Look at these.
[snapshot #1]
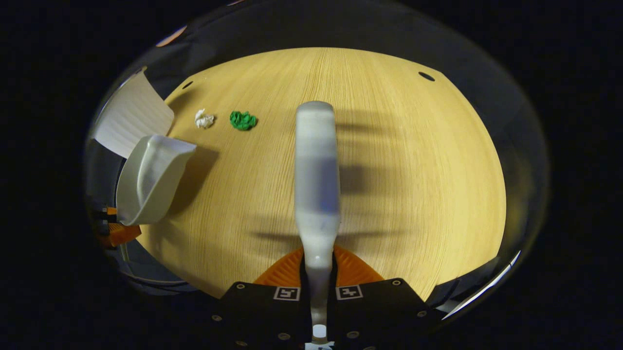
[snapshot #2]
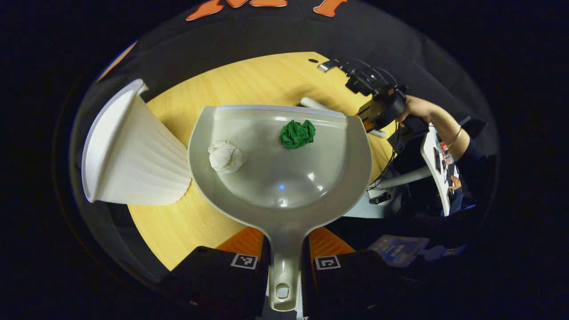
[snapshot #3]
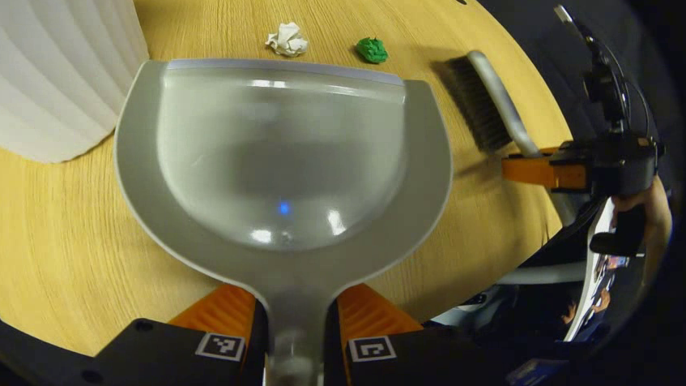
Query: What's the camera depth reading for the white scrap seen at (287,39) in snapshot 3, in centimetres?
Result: 21
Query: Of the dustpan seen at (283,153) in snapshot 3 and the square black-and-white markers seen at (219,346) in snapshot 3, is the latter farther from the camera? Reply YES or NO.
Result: NO.
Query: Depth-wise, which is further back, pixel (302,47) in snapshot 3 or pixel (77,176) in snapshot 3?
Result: pixel (302,47) in snapshot 3
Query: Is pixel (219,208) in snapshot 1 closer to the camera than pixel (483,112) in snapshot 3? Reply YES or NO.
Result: YES.
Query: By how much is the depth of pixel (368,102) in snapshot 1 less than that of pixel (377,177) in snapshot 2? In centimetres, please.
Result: 12
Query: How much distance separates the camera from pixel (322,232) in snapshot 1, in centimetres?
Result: 10
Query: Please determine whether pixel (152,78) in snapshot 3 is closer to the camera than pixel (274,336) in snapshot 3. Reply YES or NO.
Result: NO.
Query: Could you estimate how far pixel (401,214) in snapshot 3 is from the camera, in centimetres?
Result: 16
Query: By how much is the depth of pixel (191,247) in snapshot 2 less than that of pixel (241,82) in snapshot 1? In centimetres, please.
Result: 5
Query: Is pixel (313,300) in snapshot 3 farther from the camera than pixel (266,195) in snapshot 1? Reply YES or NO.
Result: NO.
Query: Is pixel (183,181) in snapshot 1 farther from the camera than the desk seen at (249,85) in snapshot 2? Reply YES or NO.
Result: NO.
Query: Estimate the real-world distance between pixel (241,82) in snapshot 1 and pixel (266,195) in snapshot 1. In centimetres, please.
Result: 30
